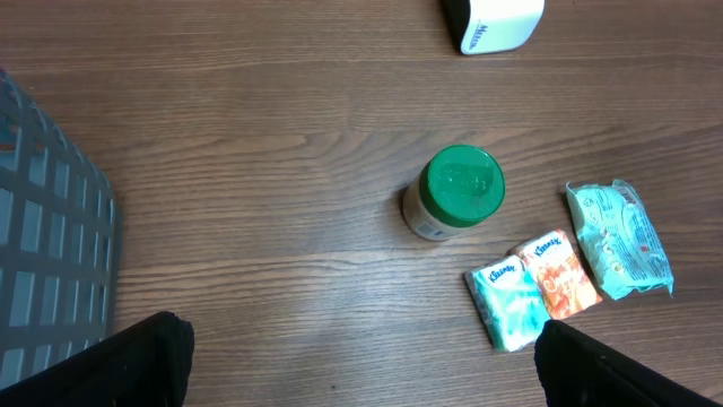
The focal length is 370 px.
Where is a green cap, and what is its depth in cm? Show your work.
Pixel: (463, 179)
Edges: (433, 215), (492, 157)
Span in the image = sqrt((492 - 433)^2 + (215 - 157)^2) = 83 px
Actual span ≈ 6.9 cm
Distance = focal length * actual span / span in the image = 370 * 6.9 / 83 = 30.8 cm
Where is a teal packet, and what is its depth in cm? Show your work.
Pixel: (618, 237)
Edges: (594, 184), (641, 291)
Span in the image = sqrt((641 - 594)^2 + (291 - 184)^2) = 117 px
Actual span ≈ 11.1 cm
Distance = focal length * actual span / span in the image = 370 * 11.1 / 117 = 35.1 cm
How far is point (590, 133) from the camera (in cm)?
42.4
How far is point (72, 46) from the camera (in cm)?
37.1
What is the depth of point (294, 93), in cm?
38.9
